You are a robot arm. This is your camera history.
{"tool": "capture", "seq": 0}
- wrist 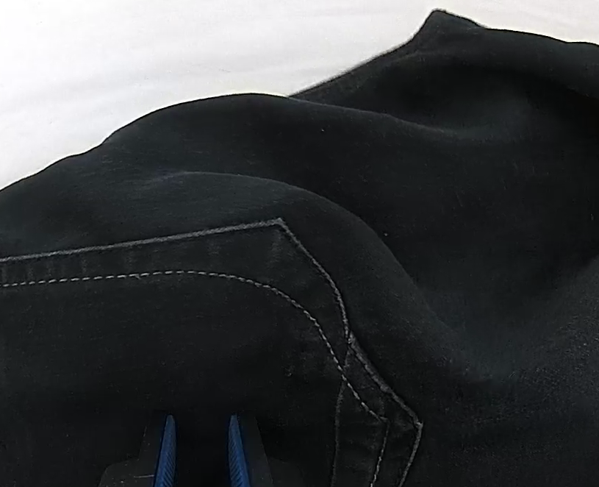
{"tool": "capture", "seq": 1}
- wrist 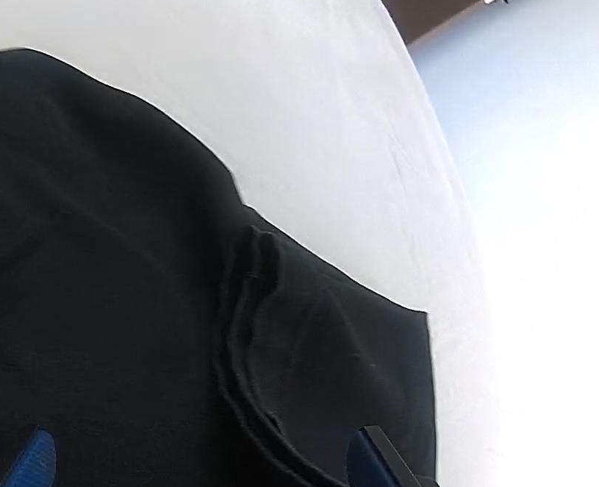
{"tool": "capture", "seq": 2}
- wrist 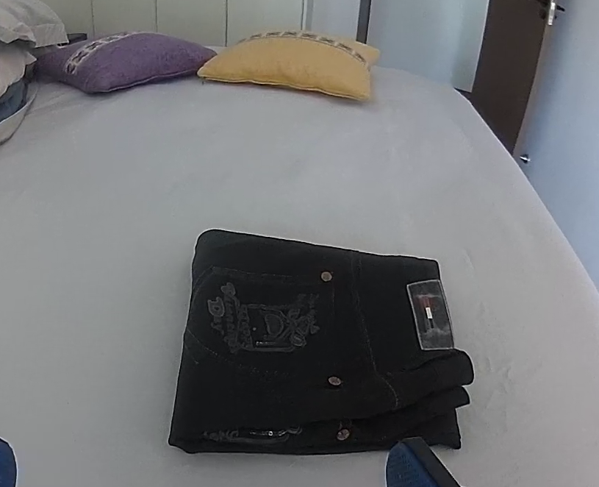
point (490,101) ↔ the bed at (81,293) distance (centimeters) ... 326
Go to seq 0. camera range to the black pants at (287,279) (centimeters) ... 12
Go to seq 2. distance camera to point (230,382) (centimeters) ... 37
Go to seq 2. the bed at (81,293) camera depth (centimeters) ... 47
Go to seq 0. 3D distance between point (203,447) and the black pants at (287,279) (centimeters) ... 5
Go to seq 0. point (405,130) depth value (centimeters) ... 16
